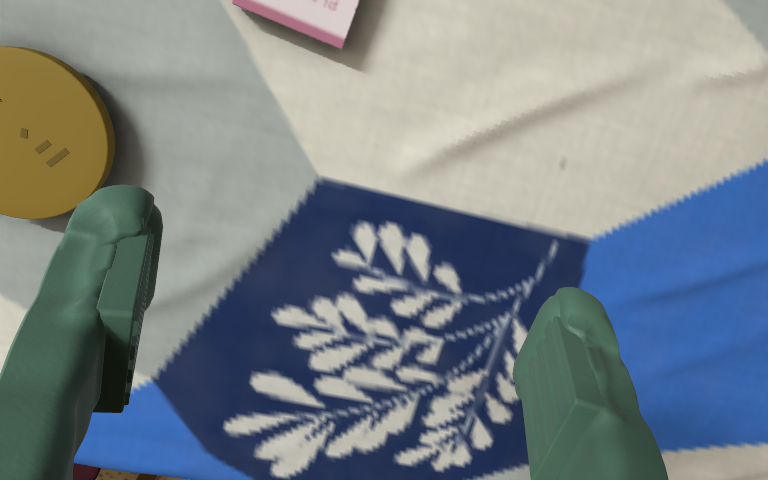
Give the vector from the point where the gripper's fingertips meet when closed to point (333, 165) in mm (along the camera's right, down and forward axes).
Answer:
(-24, -59, 223)

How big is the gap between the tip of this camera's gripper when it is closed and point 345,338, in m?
0.269

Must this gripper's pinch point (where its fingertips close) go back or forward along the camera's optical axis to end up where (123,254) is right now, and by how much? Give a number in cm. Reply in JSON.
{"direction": "back", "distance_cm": 3.1}

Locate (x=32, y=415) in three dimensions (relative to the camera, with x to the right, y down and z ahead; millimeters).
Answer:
(-43, 21, 71)

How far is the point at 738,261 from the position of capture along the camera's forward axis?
40.0 centimetres

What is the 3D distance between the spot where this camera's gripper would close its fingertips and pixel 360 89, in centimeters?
23.4

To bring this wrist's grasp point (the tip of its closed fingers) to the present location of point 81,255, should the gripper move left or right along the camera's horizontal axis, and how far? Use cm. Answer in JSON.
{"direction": "left", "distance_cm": 4.6}

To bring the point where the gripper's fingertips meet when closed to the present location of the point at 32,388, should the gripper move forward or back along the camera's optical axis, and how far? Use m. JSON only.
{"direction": "back", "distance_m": 0.059}

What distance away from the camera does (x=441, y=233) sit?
0.378 m

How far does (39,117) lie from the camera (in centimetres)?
31.1

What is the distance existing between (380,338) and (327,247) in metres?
0.076

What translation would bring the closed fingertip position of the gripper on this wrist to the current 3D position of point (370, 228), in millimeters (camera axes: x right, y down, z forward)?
(-1, -20, 237)

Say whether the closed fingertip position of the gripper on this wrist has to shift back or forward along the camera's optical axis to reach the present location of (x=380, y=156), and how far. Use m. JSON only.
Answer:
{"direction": "forward", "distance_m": 0.224}

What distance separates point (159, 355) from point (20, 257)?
10.4cm

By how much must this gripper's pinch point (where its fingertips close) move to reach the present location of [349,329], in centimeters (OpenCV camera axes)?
(-1.6, 4.8, 26.1)

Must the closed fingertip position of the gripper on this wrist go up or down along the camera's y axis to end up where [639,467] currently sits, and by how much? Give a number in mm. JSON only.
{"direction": "down", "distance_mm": 24}

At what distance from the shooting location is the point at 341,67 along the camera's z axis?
13.36 inches

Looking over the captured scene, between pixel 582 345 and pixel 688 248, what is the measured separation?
32.2 centimetres

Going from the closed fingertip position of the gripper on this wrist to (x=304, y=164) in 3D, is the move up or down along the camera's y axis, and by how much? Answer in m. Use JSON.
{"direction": "up", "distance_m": 0.059}

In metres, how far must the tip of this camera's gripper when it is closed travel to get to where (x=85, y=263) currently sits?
0.057
